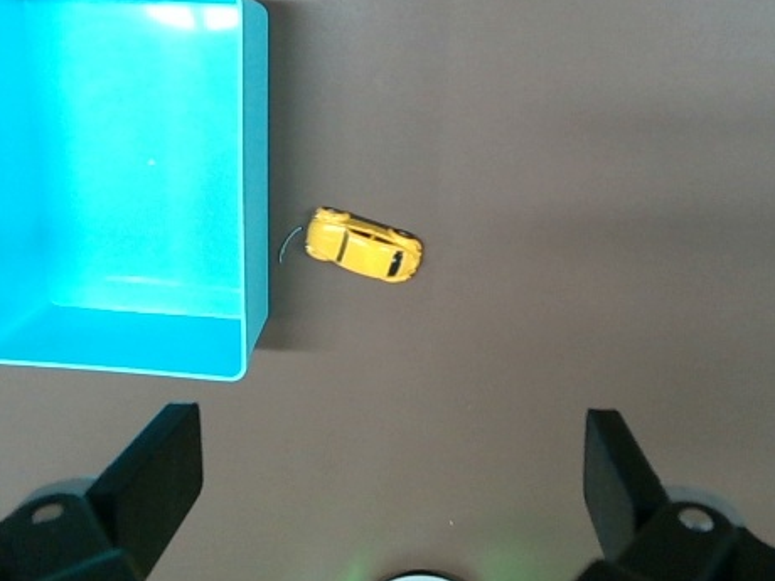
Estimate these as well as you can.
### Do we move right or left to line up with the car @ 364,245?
left

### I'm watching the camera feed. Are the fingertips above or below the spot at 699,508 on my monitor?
above

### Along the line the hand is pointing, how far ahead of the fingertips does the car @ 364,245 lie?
42.1 cm

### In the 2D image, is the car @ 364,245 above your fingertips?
yes

